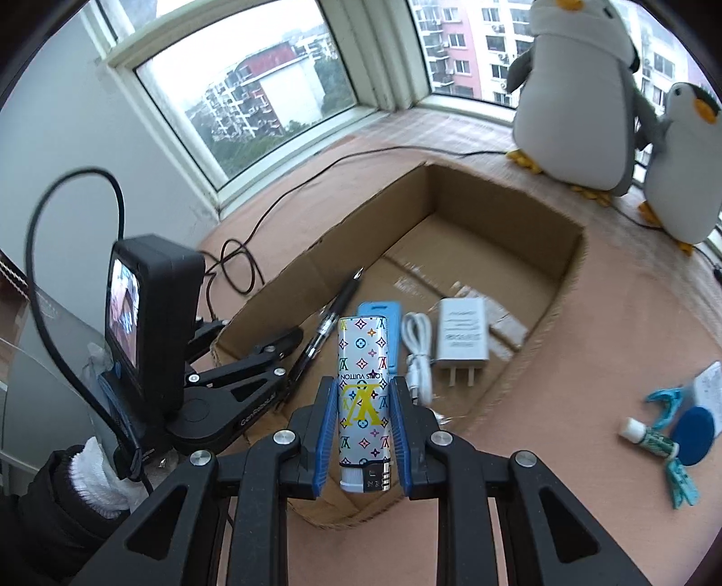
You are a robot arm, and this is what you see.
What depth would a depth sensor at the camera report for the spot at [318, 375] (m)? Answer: 0.222 metres.
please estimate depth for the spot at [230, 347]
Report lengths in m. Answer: 0.211 metres.
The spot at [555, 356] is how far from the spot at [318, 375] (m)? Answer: 0.192 metres.
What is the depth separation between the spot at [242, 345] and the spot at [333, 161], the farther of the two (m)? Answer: 0.193 metres.
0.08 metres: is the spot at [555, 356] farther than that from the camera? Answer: Yep.
